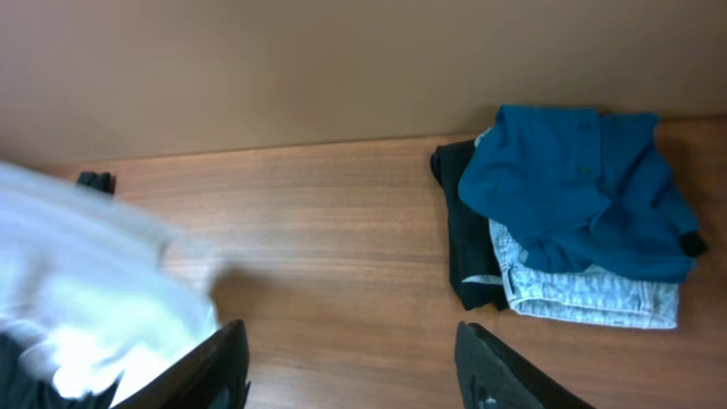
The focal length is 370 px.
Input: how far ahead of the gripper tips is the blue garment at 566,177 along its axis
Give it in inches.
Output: 13.7 in.
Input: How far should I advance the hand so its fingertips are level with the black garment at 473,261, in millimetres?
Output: 352 mm.
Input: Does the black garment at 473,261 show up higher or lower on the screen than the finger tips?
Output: Higher.
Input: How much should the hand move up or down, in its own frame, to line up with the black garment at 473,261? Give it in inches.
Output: Down 8.2 in.
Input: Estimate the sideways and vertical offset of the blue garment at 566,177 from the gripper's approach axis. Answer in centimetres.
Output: Right 24.9 cm; down 8.5 cm.
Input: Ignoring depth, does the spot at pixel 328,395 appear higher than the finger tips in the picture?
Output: No.
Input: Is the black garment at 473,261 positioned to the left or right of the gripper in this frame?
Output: Right.
